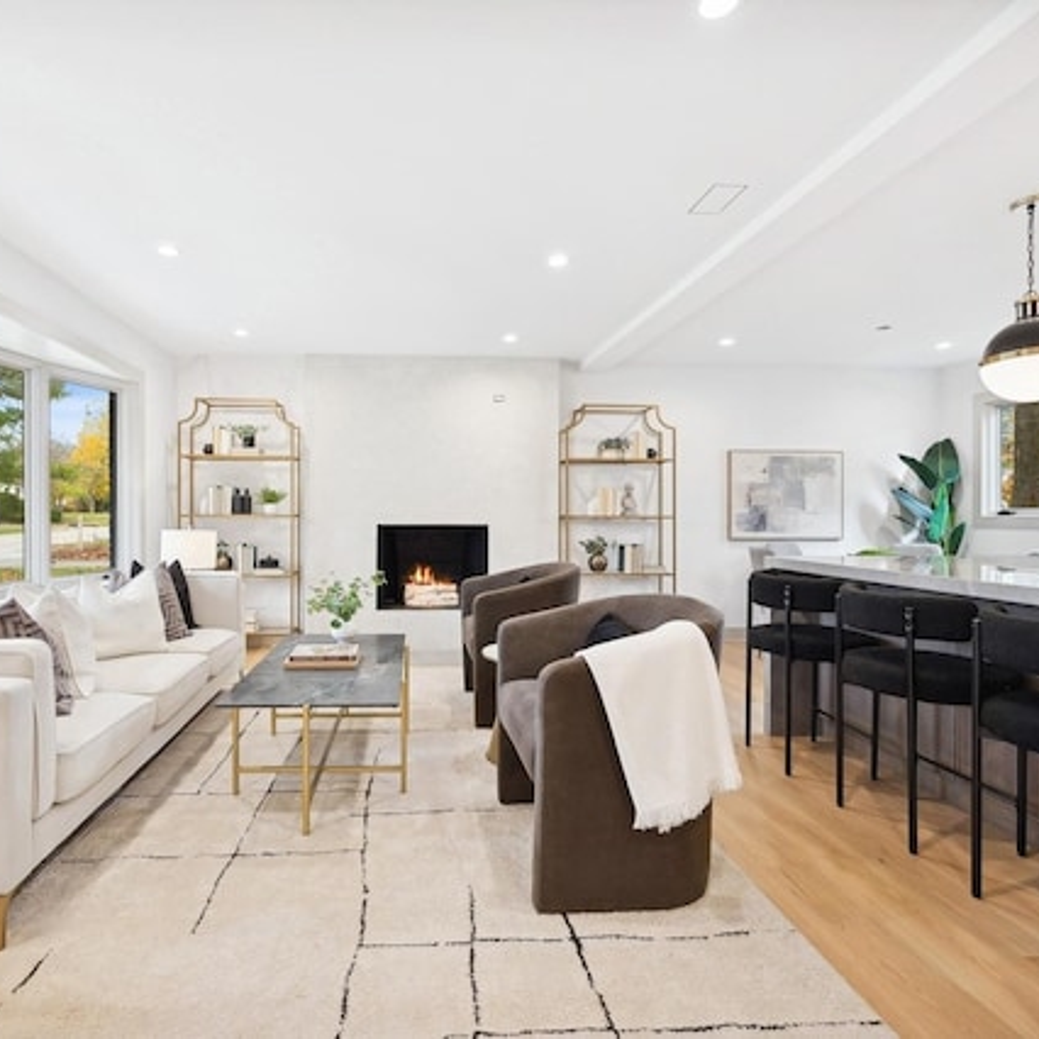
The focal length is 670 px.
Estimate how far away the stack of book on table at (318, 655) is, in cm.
317.1
